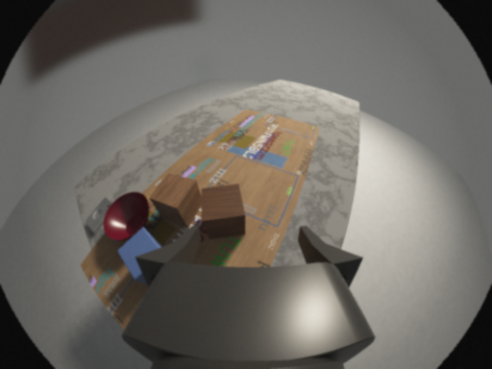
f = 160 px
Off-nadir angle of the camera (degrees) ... 44 degrees
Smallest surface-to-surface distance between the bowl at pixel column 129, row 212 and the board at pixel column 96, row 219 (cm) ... 3.6 centimetres
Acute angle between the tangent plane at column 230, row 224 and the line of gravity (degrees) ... 0 degrees
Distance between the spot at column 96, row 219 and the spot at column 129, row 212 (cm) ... 8.5 centimetres
